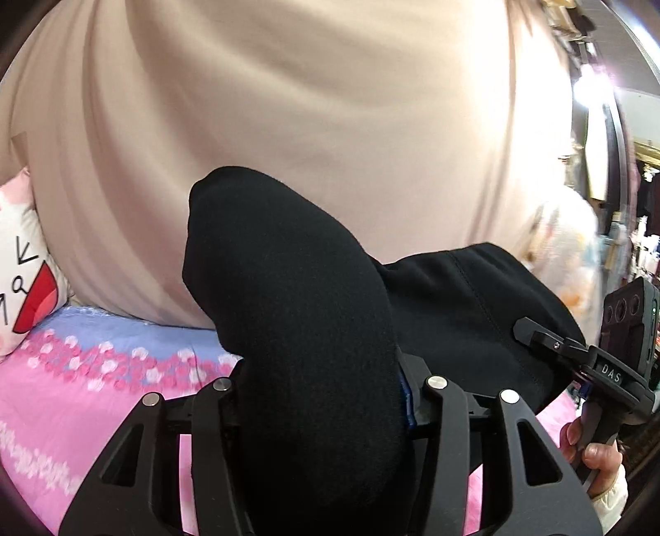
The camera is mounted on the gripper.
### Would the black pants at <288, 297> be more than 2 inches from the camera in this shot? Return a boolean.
True

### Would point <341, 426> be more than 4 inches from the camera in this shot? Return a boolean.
False

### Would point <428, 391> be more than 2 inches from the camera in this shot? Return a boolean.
True

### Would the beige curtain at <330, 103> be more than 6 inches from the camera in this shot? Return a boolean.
True

